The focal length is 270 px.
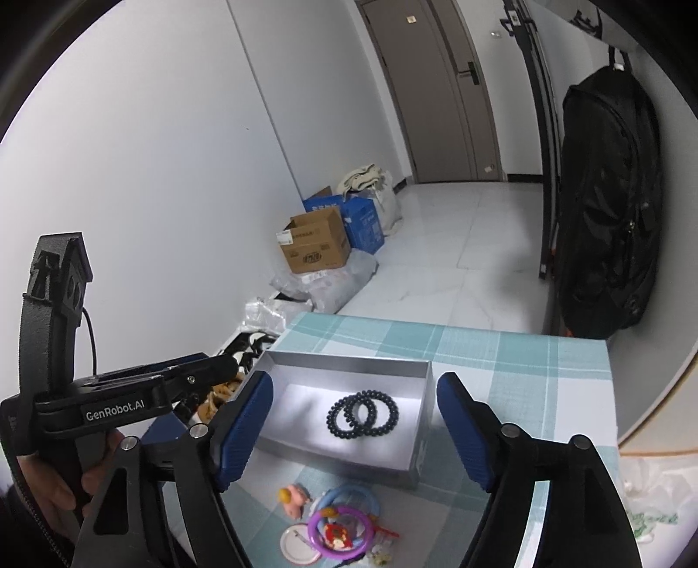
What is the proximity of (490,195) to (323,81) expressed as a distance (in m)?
1.433

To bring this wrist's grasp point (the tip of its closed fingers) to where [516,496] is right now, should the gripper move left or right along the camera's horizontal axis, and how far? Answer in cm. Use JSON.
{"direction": "right", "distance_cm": 3.9}

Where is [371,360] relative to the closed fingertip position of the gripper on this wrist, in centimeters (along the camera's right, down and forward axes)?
(1.3, 1.5, 10.7)

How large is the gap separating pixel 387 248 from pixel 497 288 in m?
0.682

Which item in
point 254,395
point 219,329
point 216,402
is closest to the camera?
point 254,395

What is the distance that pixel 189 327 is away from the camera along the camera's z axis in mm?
896

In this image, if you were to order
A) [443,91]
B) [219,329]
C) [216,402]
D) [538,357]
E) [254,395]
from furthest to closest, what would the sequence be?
[443,91] → [219,329] → [216,402] → [538,357] → [254,395]

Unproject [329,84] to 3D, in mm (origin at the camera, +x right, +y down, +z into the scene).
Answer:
(-172, -1426, 1326)

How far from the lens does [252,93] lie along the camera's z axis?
0.909m

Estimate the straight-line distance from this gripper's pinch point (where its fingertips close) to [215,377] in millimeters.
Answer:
92

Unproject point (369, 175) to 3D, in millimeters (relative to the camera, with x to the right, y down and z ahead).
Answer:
(71, -675, 1311)

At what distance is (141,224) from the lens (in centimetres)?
67.7

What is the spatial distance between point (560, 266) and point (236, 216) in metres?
1.120

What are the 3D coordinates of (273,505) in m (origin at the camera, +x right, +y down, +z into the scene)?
(-0.078, 0.192, 0.194)

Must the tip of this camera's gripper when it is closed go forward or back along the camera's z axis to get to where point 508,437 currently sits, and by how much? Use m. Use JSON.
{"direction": "back", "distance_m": 0.062}

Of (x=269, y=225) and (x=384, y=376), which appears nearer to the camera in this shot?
(x=384, y=376)

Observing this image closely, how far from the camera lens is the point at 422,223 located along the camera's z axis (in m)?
1.608

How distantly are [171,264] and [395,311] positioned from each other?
2.867ft

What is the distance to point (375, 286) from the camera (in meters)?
1.204

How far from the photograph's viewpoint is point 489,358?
10.36 inches

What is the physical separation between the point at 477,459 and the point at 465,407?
0.021 metres

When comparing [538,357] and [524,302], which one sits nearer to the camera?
[538,357]

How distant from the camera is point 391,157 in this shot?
2.107 meters

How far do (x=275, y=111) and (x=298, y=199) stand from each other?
0.496 meters

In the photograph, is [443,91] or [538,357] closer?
[538,357]

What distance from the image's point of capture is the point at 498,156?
5.883 ft

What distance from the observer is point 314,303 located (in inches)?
43.84
